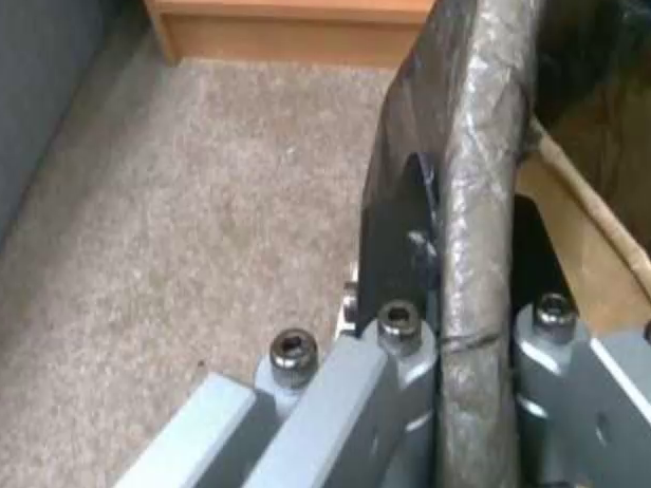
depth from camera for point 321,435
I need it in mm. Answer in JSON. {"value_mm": 73}
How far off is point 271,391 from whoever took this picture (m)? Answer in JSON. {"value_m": 0.089}
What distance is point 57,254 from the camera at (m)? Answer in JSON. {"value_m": 0.501}
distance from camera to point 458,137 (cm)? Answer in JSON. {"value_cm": 9.5}
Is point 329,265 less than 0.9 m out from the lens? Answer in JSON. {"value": true}
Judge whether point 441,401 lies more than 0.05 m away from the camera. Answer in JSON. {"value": true}
